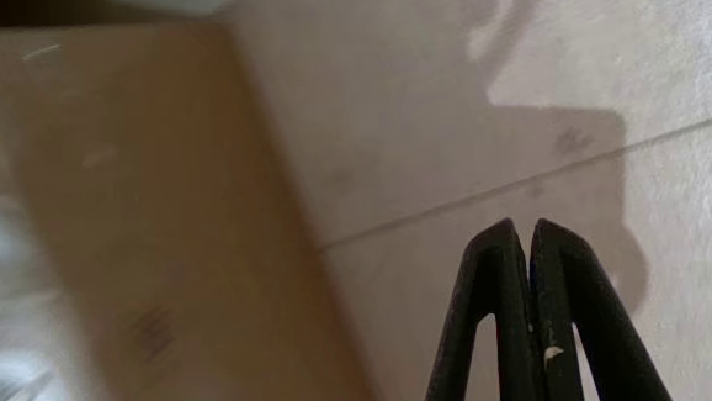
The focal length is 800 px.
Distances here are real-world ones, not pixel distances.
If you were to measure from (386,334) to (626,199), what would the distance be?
3.91 inches

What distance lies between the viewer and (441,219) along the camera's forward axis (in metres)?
0.276

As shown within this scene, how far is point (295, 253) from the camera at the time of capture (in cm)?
26.4

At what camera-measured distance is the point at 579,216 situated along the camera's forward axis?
0.848ft

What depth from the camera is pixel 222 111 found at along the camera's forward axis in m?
0.255

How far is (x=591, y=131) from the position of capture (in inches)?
9.91

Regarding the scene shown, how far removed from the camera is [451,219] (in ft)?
0.902

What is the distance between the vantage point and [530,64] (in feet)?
0.837

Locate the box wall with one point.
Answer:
(163, 272)

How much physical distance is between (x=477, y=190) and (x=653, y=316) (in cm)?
7.4

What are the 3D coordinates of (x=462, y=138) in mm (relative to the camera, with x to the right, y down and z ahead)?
(36, -21, 267)

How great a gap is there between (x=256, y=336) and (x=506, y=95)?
111 millimetres

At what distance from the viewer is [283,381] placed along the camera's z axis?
0.762ft

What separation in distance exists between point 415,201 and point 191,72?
8.4 cm

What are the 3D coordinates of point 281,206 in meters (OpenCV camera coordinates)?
(-0.024, 0.002, 0.271)
